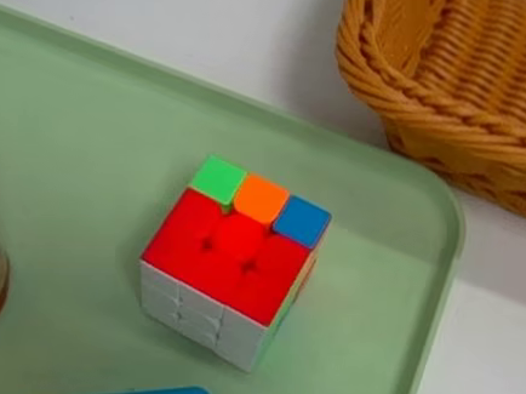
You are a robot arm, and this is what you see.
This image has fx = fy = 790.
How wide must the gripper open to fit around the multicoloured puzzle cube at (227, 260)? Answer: Approximately 5.8 cm
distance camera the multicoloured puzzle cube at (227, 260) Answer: Approximately 29.8 cm
